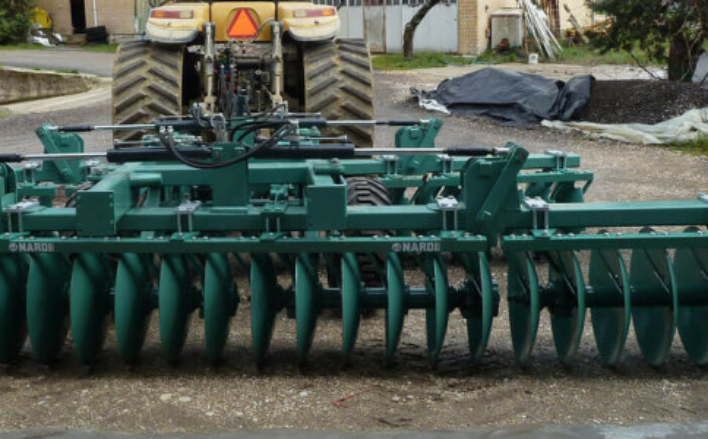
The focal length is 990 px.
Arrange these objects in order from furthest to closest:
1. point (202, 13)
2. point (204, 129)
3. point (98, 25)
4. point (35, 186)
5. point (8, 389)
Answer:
point (98, 25)
point (202, 13)
point (204, 129)
point (35, 186)
point (8, 389)

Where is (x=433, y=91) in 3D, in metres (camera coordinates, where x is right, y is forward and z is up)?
(1.10, 13.67, 1.78)

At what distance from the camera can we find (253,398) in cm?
385

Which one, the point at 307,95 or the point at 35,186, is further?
the point at 307,95

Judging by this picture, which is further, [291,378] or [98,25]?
[98,25]

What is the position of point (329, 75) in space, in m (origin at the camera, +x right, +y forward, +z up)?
(-0.16, 6.57, 0.97)

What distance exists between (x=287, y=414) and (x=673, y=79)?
386 inches

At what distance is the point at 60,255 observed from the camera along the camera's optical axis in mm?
4155

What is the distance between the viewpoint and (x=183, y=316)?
408 cm

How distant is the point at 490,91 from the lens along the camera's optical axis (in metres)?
12.5

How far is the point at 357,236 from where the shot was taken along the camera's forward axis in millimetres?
4143

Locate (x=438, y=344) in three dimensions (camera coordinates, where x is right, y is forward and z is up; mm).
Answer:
(335, 4041, -501)

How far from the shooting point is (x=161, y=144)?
4917mm

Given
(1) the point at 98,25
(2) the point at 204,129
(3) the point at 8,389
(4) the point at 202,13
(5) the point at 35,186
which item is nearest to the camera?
(3) the point at 8,389

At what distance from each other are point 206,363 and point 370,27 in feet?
62.9

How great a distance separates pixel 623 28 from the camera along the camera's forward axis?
11890 mm

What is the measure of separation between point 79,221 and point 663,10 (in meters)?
9.35

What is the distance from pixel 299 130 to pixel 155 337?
161cm

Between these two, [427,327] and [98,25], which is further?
[98,25]

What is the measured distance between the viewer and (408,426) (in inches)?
142

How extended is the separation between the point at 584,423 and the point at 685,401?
1.61 ft

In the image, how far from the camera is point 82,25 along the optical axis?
29.5 m

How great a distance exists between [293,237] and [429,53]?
1812cm
